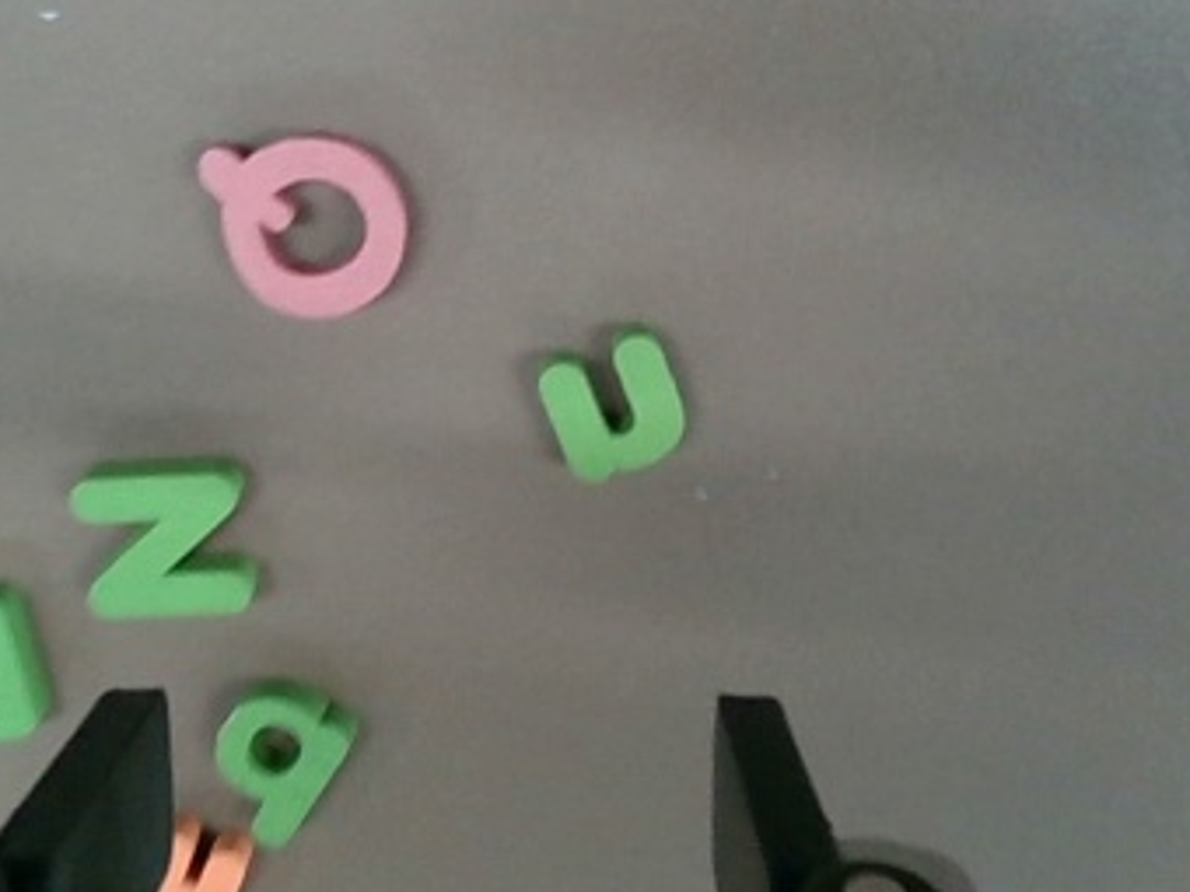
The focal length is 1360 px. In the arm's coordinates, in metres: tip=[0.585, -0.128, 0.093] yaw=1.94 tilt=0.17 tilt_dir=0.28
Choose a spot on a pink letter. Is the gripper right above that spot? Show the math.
Pink letter: at (313, 225)
Spot straight below the gripper: (475, 481)
Offset right in the picture ≈ -0.028 m
Offset up in the picture ≈ 0.050 m
Picture right, in the arm's axes = (cos(yaw), sin(yaw)) = (cos(1.94), sin(1.94)) = (-0.361, 0.933)
Picture up, in the arm's axes = (-sin(yaw), cos(yaw)) = (-0.933, -0.361)
Move = offset right × picture right + offset up × picture up = -0.028 × (-0.361, 0.933) + 0.050 × (-0.933, -0.361) = (-0.037, -0.044) m
New position = tip + move = (0.585, -0.128) + (-0.037, -0.044) = (0.548, -0.172) m
Distance to move = √((-0.037)² + (-0.044)²) = 0.057 m
Lined up (within 0.02 m)? 0.057 ≥ 0.02, so no
